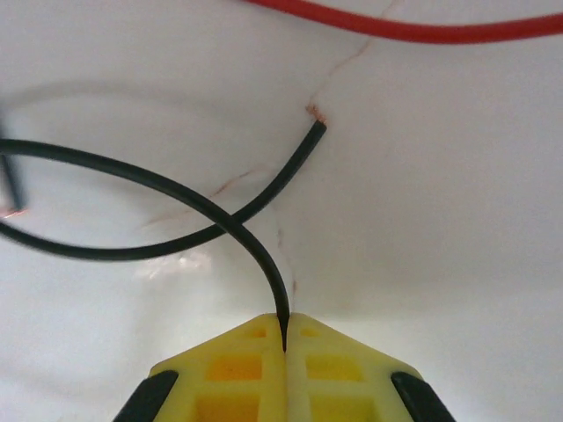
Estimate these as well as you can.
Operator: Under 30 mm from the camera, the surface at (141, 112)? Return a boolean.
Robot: false
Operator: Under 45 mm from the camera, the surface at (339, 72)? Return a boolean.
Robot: false
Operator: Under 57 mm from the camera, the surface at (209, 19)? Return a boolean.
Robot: false
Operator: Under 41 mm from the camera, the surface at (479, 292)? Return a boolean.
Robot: false
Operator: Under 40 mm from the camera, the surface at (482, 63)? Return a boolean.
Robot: false
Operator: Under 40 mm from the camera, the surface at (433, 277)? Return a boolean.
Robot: false
